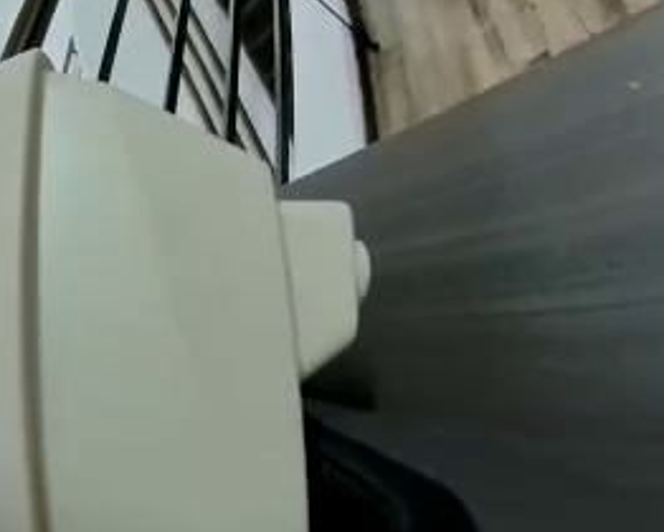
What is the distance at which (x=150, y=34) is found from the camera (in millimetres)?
2423

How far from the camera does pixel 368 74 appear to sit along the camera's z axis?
1.275 meters

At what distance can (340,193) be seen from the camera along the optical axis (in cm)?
17.7

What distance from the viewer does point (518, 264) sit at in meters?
0.120

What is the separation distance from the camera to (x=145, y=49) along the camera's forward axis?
2380 mm
